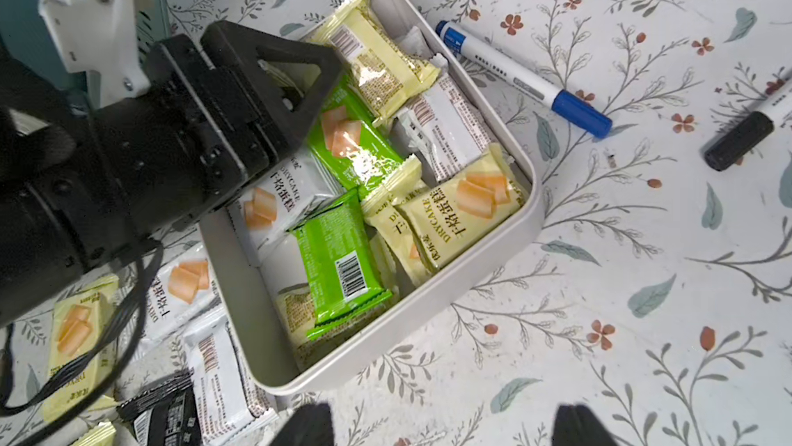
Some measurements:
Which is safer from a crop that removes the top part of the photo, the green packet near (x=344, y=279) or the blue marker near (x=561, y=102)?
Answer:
The green packet
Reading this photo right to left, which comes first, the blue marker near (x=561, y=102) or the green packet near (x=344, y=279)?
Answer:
The blue marker
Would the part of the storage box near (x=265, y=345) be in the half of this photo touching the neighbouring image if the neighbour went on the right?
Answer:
No
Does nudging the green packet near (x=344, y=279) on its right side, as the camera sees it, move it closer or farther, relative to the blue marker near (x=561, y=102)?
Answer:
Farther
